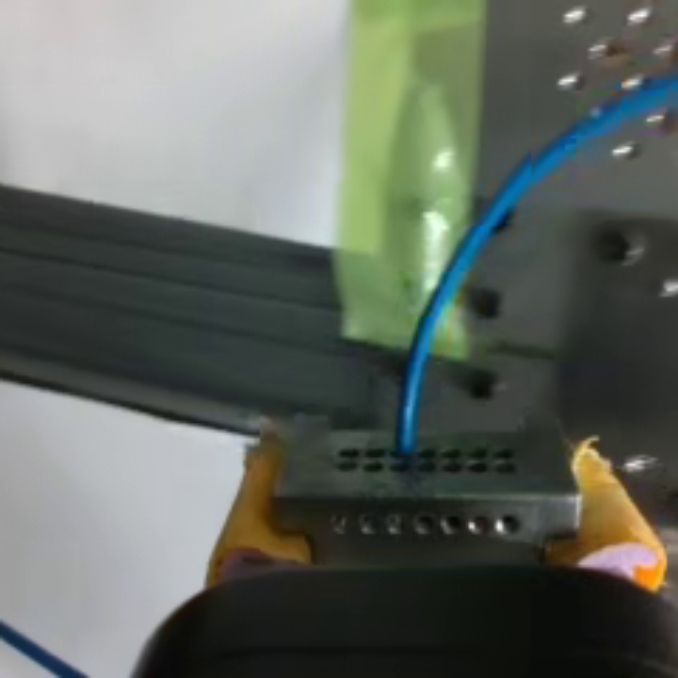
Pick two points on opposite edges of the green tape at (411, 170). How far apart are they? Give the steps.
True size: about 4.8 cm
Edge pixels: (344, 168), (473, 175)
Size in pixels = sqrt((473 - 344)^2 + (175 - 168)^2) = 129 px
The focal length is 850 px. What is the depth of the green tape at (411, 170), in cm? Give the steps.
Depth = focal length * true size / size in pixels = 850 * 4.8 / 129 = 31.6 cm
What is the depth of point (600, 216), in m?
0.275
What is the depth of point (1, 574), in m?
0.442
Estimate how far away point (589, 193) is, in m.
0.276
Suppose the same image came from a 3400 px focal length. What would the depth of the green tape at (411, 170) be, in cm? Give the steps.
Depth = focal length * true size / size in pixels = 3400 * 4.8 / 129 = 126.5 cm
